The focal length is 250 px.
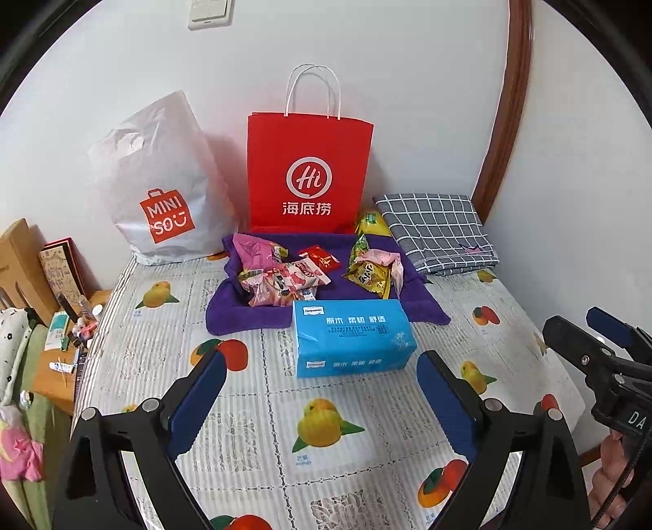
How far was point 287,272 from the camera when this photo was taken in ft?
1.25

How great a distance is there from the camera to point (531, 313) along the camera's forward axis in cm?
54.3

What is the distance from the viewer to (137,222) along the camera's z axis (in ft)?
1.20

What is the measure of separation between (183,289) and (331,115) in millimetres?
461

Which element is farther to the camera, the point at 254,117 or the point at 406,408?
the point at 254,117

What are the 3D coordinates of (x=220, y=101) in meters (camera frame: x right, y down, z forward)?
(-0.202, -0.364, 0.374)

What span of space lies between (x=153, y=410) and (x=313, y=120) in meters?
0.44

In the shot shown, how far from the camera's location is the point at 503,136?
49.8 cm

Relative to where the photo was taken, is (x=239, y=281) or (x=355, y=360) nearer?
(x=355, y=360)

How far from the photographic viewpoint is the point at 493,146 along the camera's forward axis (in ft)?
1.77

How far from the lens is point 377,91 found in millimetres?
427

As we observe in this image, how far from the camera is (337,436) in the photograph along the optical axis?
25.2cm

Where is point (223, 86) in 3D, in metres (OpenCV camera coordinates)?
(-0.193, -0.390, 0.352)

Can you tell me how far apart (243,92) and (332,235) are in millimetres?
361

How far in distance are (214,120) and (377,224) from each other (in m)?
0.43

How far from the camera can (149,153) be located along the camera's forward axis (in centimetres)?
27.3

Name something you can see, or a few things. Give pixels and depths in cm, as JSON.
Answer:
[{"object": "blue tissue pack", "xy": [351, 343], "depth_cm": 29.0}, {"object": "red paper bag", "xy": [310, 171], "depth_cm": 42.5}, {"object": "snack packets", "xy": [285, 277], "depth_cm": 37.5}, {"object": "purple towel", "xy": [228, 314], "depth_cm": 33.3}, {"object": "white plastic bag", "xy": [163, 184], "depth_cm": 32.8}, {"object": "small red sachet", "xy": [320, 257], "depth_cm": 47.0}]

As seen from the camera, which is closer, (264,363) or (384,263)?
(264,363)
